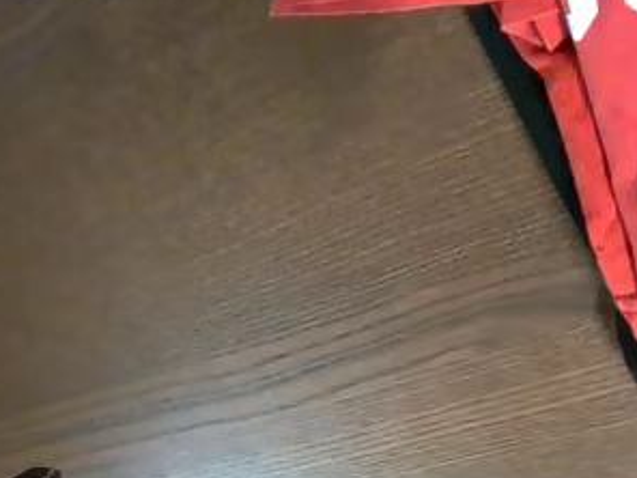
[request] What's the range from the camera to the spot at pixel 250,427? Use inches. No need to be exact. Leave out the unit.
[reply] 12
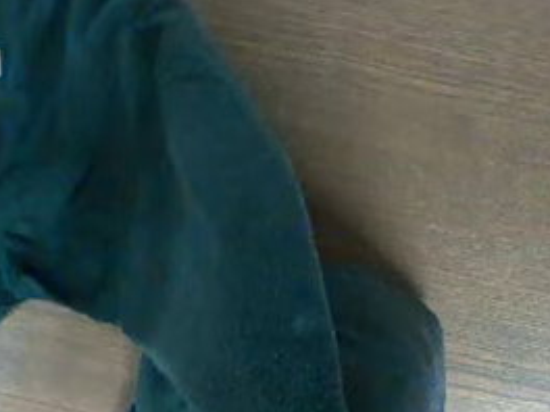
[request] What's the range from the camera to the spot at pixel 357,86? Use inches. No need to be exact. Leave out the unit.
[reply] 17
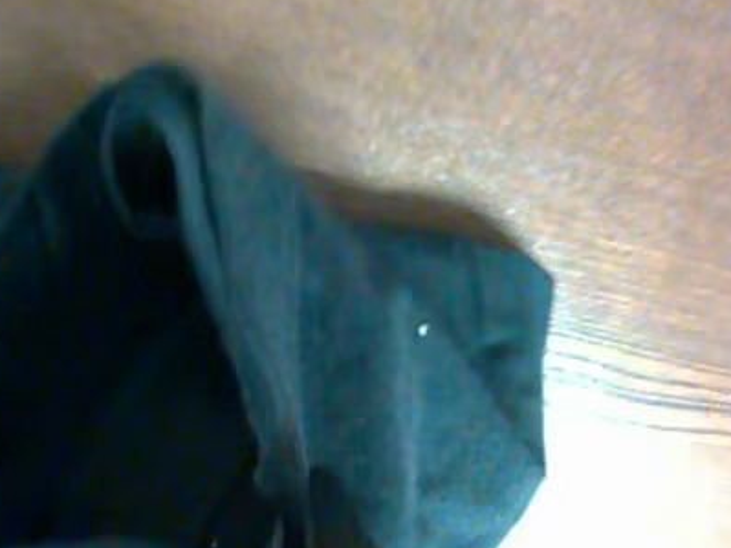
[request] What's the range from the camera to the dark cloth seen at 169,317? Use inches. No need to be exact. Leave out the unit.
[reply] 6
